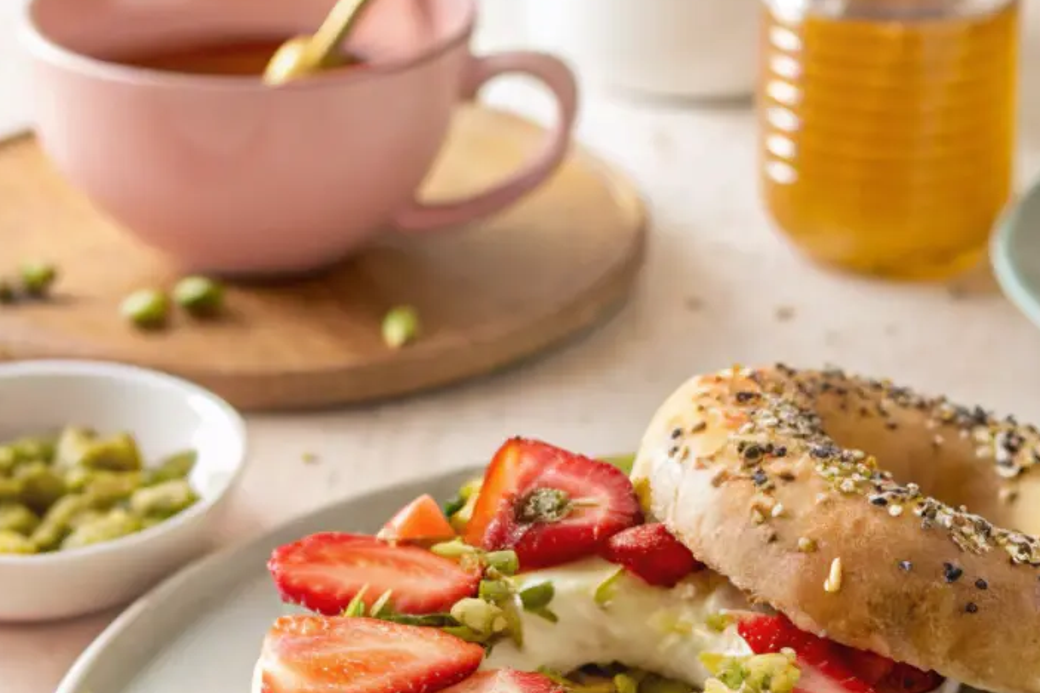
The distance from the camera to the pink ceramic mug near (257, 131) comes out to 0.719 m.
Looking through the camera, the mug handle near (523, 172) is about 0.769 m away.
The glass honey jar near (891, 58) has a depth from the camera of 0.753 m.
The spot at (587, 578) lies at roughly 0.584 m from the camera.
From the lens, the spot at (618, 116) is about 0.886 m away.
